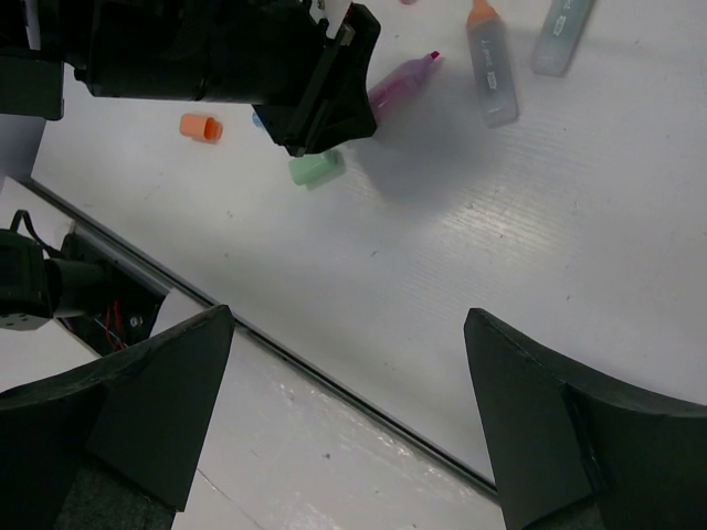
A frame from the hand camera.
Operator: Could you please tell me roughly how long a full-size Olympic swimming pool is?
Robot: 50 metres
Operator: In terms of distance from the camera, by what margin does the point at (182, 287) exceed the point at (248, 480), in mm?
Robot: 65 mm
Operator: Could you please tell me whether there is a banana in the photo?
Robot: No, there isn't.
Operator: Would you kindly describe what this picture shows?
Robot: A wrist-camera view shows dark gripper fingers above a white surface, with another black robot arm near some colourful markers and loose caps.
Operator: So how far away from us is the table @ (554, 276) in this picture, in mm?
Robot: 286 mm
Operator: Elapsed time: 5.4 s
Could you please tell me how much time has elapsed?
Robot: 5.4 seconds
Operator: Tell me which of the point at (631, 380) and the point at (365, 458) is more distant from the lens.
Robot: the point at (365, 458)
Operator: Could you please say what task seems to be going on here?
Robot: Handling markers and their caps
